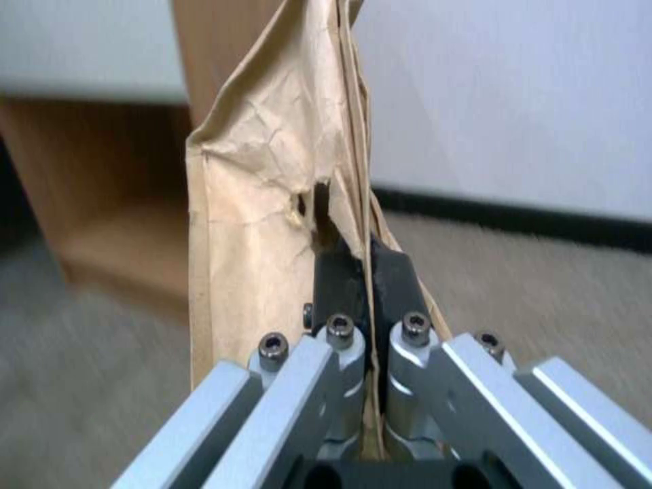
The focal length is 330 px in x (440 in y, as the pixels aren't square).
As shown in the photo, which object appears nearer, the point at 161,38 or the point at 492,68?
the point at 161,38

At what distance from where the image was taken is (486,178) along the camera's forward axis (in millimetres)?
644

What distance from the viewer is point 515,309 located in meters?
0.57

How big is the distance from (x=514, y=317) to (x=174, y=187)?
0.70 metres

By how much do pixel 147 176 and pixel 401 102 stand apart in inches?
20.75

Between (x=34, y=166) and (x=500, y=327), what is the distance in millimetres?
762

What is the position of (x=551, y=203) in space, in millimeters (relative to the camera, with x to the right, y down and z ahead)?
(419, -57, 617)

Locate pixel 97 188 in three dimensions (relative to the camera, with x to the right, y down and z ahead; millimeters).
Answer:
(-413, -75, 593)

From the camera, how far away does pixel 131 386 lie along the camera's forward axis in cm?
51.4

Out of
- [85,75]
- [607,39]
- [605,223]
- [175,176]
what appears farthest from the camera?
[175,176]

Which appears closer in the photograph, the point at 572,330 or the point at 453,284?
the point at 572,330

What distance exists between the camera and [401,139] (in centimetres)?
68.0

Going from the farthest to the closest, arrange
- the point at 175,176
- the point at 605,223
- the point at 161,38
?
1. the point at 175,176
2. the point at 605,223
3. the point at 161,38

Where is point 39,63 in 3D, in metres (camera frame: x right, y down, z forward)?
(-0.352, -0.166, 0.406)

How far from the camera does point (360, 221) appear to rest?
130 mm

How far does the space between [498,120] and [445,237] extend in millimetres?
202

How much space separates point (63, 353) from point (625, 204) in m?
1.00

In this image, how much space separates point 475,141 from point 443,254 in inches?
6.96

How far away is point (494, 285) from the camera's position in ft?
2.03

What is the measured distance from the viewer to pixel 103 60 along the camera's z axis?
366 millimetres

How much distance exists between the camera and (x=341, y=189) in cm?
13.0

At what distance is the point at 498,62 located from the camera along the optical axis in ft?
1.87
